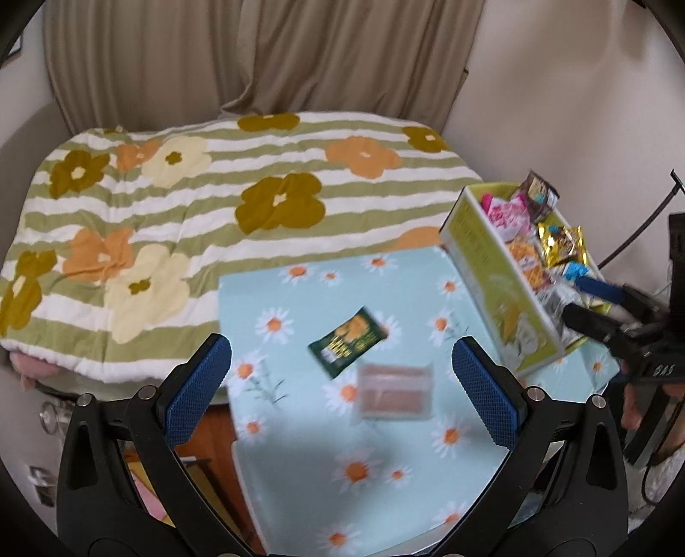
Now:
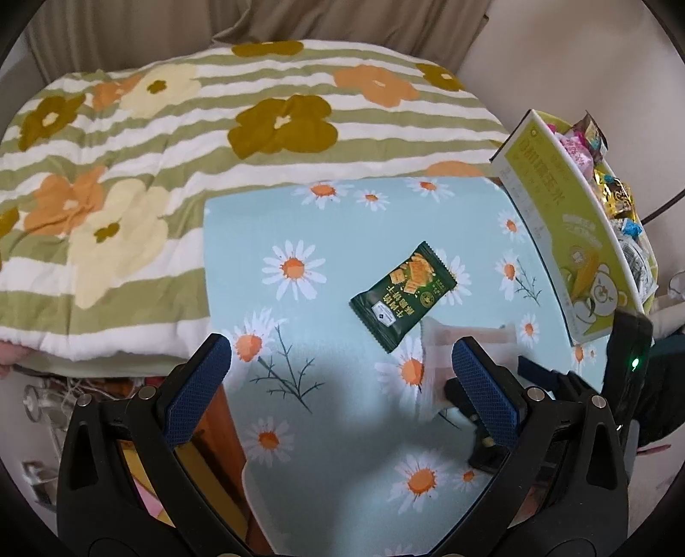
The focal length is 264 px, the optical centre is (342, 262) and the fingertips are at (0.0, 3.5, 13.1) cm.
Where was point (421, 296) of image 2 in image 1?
[356, 344]
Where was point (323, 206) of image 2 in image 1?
[295, 284]
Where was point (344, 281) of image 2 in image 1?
[305, 333]
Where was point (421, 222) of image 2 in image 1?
[365, 292]
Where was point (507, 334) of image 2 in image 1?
[433, 370]
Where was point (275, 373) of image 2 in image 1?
[260, 387]
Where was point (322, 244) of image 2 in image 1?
[293, 309]
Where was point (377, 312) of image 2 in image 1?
[323, 354]
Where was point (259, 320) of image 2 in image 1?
[252, 355]
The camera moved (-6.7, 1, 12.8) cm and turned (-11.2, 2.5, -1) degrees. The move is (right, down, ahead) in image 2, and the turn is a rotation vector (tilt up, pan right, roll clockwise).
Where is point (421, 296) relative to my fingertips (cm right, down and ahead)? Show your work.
Match in image 1: (356, 344)
Lens distortion: small
With the camera's turn undone = (356, 344) rotated by (11.2, -2.5, 1) degrees = (343, 290)
Disparity in x = 343 - 421 = -78 px
Pixels from centre = 343 - 342 = 1 px
Depth = (focal length · move right - pixels from centre · move ahead) / disparity = (264 · (-6.7) - 1 · 12.8) / (-78) = (-1768.8 - 12.8) / (-78) = -1781.6 / (-78) = 22.8 cm
Right of the camera ≈ 7.0 cm
Down from the camera ≈ 3.0 cm
Offset = (right, down, depth) - fingertips = (7.0, 3.0, 22.8) - (0.0, 3.5, 13.1) = (7.0, -0.5, 9.7) cm
Between the fingers? no
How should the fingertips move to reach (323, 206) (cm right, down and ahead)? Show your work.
Match in image 1: (295, 284)
Lens distortion: small
With the camera's turn undone = (295, 284) rotated by (11.2, -2.5, 1) degrees = (283, 231)
Disparity in x = 283 - 323 = -40 px
Pixels from centre = 283 - 342 = -59 px
Depth = (focal length · move right - pixels from centre · move ahead) / disparity = (264 · (-6.7) - (-59) · 12.8) / (-40) = (-1768.8 - (-755.2)) / (-40) = -1013.6 / (-40) = 25.3 cm
Right of the camera = (x - centre x) · depth / focal length = (323 - 342) · 25.3 / 264 = -1.8 cm
Down from the camera = (y - centre y) · depth / focal length = (206 - 262) · 25.3 / 264 = -5.4 cm
Offset = (right, down, depth) - fingertips = (-1.8, -5.4, 25.3) - (0.0, 3.5, 13.1) = (-1.8, -8.9, 12.2) cm
Between the fingers? no
